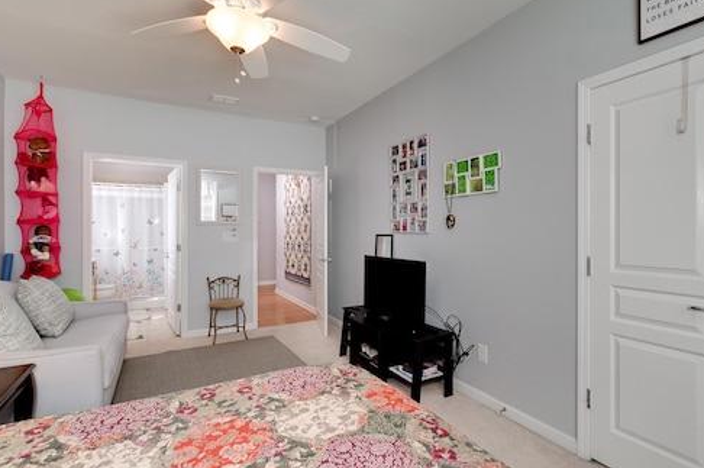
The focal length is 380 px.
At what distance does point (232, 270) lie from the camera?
16.1 ft

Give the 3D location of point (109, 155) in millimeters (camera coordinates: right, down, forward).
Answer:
(-2568, -845, 4232)

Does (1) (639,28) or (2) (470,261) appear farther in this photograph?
(2) (470,261)

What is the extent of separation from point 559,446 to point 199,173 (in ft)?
14.3

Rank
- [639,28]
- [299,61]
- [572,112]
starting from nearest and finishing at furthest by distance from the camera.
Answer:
[639,28] → [572,112] → [299,61]

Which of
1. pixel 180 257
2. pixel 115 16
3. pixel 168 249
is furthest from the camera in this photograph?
pixel 168 249

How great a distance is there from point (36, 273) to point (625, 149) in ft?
16.0

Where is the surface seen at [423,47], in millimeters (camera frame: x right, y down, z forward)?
(582, -1500, 2963)

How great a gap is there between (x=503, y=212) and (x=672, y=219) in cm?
100

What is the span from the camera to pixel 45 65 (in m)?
3.49

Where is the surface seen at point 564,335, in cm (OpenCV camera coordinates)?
(126, 60, 218)

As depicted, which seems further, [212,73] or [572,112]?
[212,73]

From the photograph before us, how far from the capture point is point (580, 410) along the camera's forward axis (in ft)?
6.86

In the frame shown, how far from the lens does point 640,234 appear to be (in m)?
1.81

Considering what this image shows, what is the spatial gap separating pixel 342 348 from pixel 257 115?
119 inches

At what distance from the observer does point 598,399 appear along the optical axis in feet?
6.57

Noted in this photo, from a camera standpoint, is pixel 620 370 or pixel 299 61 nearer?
pixel 620 370

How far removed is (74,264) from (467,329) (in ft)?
13.0

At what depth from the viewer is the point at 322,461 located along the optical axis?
104cm

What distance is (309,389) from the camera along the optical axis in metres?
1.50

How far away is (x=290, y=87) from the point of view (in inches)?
152

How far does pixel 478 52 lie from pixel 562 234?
150cm

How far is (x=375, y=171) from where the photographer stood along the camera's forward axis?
4.16 metres
